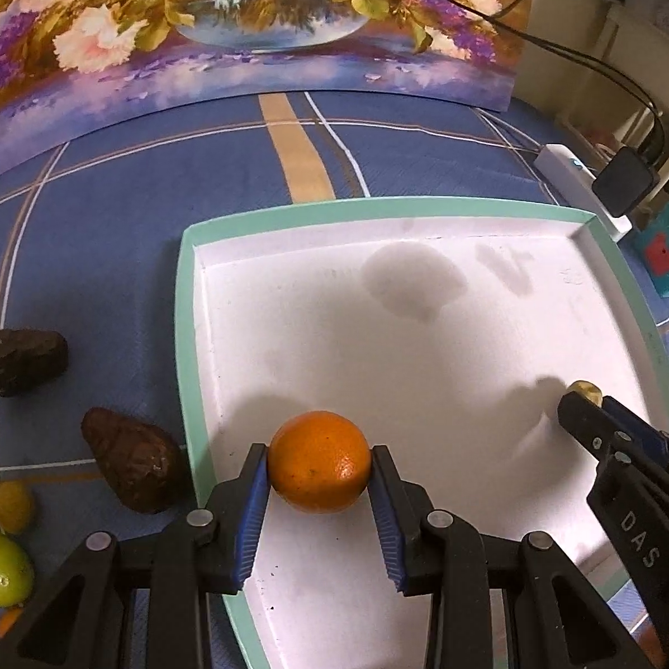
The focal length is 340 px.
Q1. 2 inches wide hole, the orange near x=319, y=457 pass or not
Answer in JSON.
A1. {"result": true}

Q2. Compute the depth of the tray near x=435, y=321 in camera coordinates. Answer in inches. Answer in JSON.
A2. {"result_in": 6.4}

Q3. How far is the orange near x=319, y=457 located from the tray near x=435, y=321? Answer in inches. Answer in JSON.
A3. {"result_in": 3.9}

